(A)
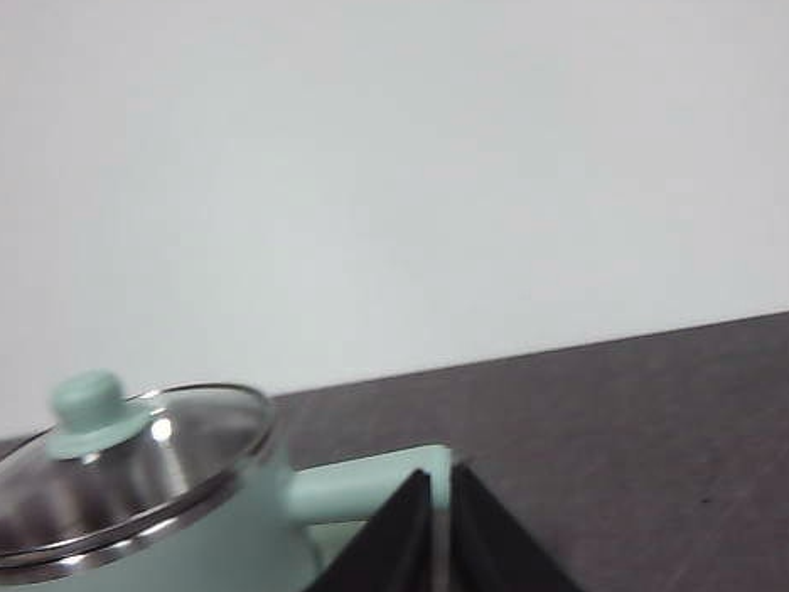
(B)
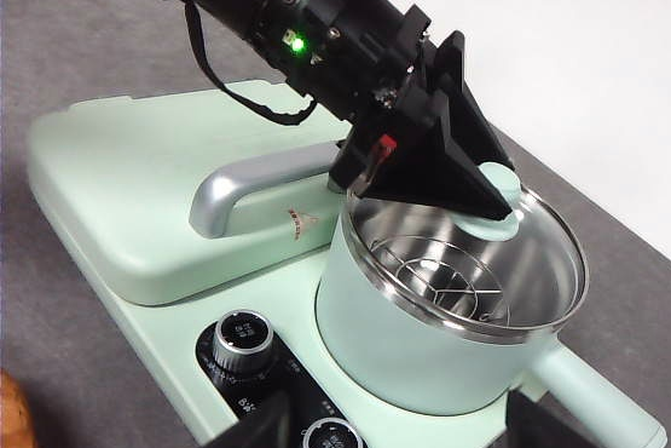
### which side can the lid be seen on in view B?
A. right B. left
A.

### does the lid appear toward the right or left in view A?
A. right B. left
B.

